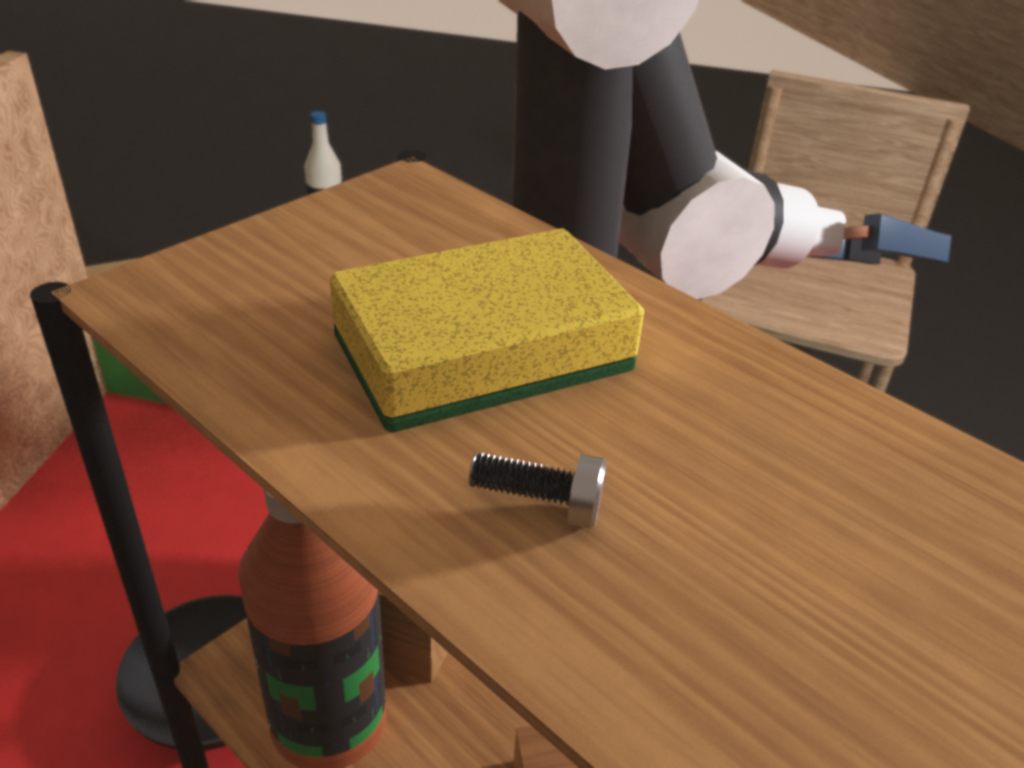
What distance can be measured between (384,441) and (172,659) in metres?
0.30

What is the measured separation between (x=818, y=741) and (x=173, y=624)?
29.26 inches

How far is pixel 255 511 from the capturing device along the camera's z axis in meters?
1.02

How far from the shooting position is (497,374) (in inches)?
13.21

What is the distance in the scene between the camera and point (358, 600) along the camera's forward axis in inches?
17.38

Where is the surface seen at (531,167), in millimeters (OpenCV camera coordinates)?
(12, -133, 579)

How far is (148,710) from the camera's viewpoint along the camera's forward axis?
0.81 metres

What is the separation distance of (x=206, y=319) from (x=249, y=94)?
154.80 inches

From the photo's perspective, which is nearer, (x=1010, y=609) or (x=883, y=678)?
(x=883, y=678)

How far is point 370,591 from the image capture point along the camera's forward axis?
0.45 m

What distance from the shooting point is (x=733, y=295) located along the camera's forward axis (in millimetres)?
2085

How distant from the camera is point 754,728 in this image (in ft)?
0.81

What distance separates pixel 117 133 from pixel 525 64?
3.53 m

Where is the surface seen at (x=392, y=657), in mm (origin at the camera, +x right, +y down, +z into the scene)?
(-71, 162, 557)

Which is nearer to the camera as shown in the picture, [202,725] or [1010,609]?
[1010,609]

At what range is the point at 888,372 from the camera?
1959 mm

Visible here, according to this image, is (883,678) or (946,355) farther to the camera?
(946,355)
